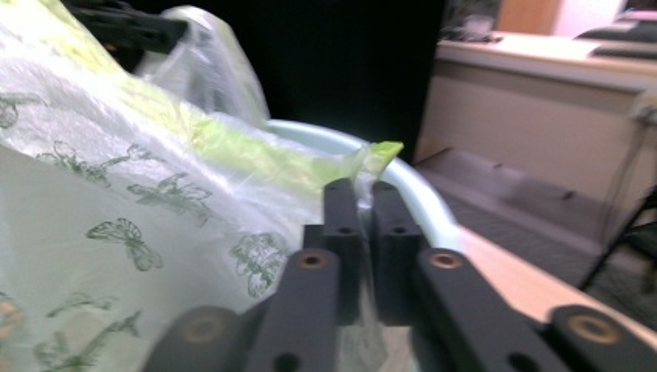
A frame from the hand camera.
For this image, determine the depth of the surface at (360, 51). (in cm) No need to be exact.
155 cm

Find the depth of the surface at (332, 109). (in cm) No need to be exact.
167 cm

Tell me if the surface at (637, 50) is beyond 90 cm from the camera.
yes

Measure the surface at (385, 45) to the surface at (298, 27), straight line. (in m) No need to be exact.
0.38 m

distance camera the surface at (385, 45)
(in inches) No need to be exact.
57 in

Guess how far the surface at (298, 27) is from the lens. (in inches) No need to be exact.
56 in

